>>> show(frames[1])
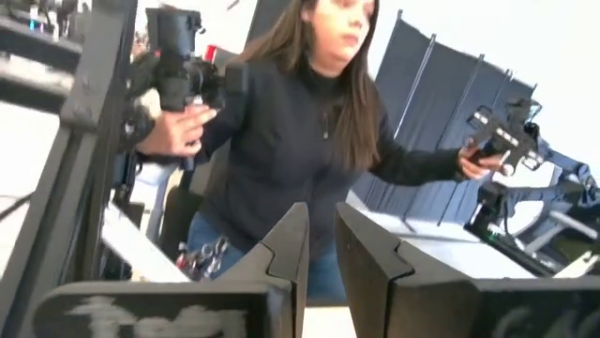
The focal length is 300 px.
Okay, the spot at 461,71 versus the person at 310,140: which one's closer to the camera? The person at 310,140.
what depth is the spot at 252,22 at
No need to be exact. 187 centimetres.
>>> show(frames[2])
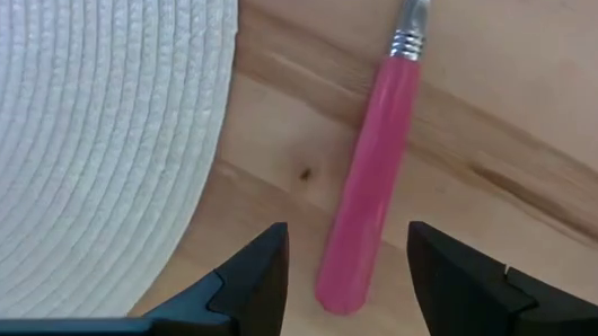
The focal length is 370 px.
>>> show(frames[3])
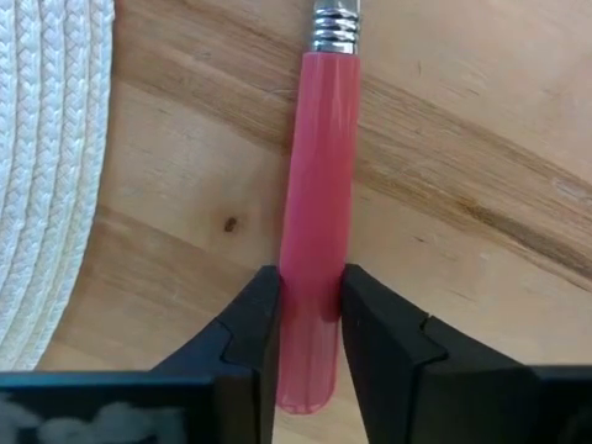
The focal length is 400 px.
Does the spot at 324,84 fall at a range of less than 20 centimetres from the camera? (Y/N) Y.
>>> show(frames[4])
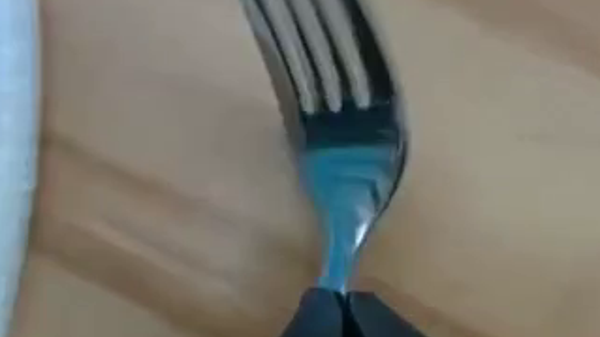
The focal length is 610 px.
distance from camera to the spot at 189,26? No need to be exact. 12 centimetres.
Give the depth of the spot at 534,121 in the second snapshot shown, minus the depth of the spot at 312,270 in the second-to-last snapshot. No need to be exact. 2 centimetres.
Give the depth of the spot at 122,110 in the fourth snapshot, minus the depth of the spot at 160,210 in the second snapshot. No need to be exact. -2 centimetres.
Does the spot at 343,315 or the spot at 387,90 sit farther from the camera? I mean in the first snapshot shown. The spot at 387,90.
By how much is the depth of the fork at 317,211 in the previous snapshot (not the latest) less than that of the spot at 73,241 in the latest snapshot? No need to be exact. 2 centimetres.
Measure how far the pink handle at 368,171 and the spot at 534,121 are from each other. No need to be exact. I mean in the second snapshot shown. 6 centimetres.
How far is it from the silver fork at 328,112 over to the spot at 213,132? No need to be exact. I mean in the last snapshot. 2 centimetres.
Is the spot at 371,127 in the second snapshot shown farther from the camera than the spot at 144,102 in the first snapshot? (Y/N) N.
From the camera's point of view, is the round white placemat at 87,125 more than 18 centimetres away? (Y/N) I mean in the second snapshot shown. N.
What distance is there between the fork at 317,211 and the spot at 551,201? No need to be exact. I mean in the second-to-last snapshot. 6 centimetres.
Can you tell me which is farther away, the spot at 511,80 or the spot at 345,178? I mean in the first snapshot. The spot at 511,80.
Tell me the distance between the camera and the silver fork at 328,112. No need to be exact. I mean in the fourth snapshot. 12 centimetres.
